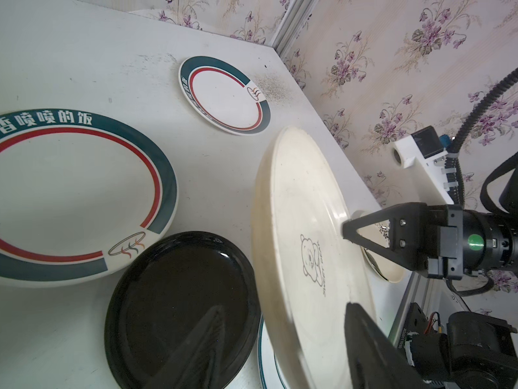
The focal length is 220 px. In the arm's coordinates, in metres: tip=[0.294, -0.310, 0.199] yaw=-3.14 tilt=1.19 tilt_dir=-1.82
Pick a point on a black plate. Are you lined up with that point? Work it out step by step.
Black plate: pixel (179, 303)
Going straight down, the gripper lands at: (285, 318)
Offset right in the picture ≈ -0.016 m
Offset up in the picture ≈ 0.036 m
Picture right, in the arm's axes = (cos(yaw), sin(yaw)) = (cos(-3.14), sin(-3.14)) = (-1.000, -0.002)
Picture up, in the arm's axes = (-sin(yaw), cos(yaw)) = (0.002, -1.000)
Move = offset right × picture right + offset up × picture up = -0.016 × (-1.000, -0.002) + 0.036 × (0.002, -1.000) = (0.016, -0.036) m
Goal = tip + move = (0.294, -0.310) + (0.016, -0.036) = (0.310, -0.346) m
Distance to move = √(0.016² + (-0.036)²) = 0.039 m
Lined up (within 0.02 m)? 0.039 ≥ 0.02, so no
